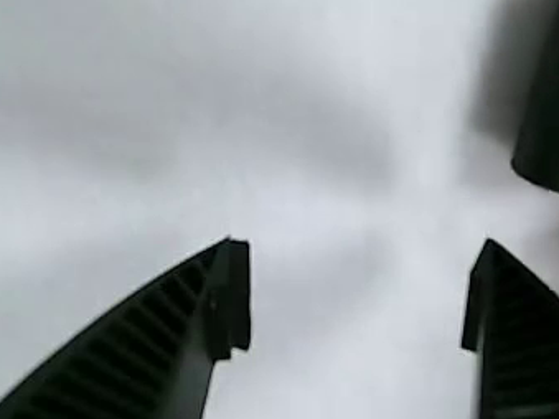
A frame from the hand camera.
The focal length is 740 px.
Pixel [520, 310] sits 11 cm from the camera.
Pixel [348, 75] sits 13 cm from the camera.
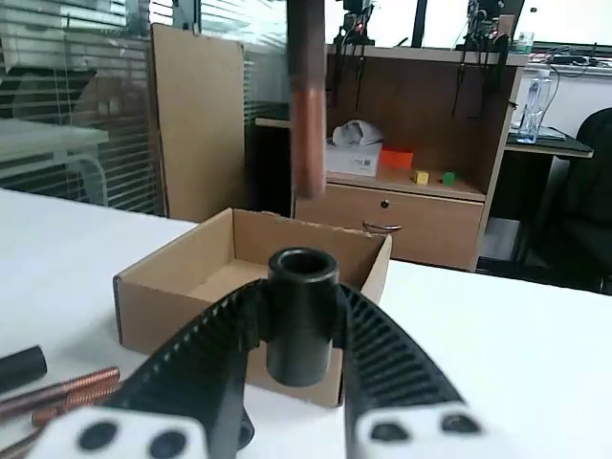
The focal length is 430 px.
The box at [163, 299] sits 26 cm from the camera.
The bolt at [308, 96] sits 11 cm from the camera.
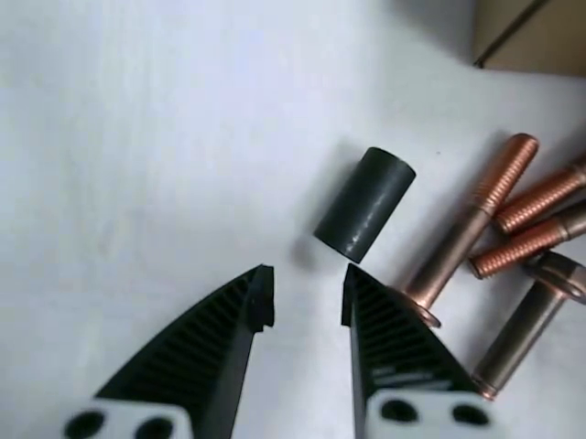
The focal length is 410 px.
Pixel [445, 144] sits 15 cm from the camera.
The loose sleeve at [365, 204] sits 13 cm from the camera.
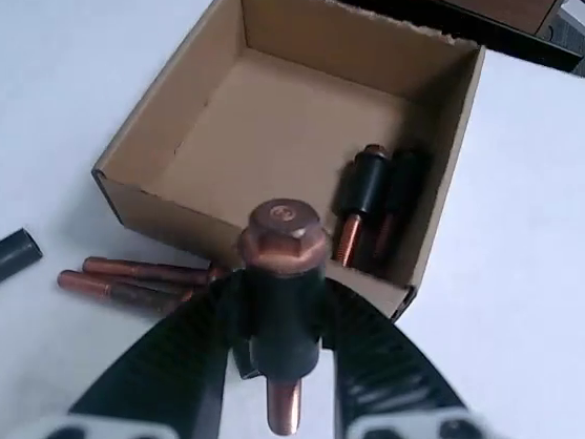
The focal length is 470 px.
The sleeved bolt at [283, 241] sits 11 cm from the camera.
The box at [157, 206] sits 23 cm from the camera.
